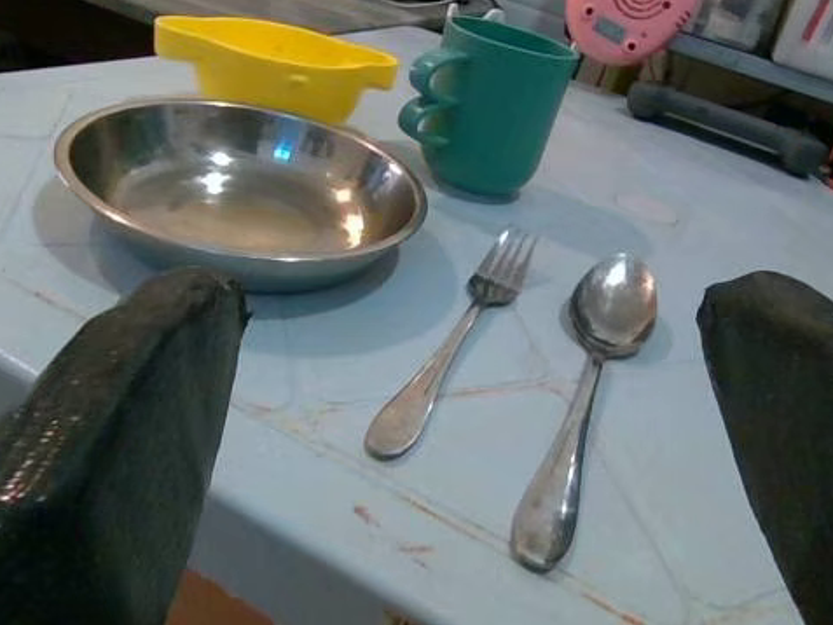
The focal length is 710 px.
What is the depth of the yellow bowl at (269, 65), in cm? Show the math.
Physical span ≈ 11.7 cm
Opposite edges: (155, 40), (366, 87)
Span in pixels = sqrt((366 - 155)^2 + (87 - 40)^2) = 216 px
Distance = focal length * physical span / span in pixels = 710 * 11.7 / 216 = 38.5 cm
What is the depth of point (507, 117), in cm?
39.7
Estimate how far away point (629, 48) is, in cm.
76.7
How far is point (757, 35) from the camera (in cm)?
78.0
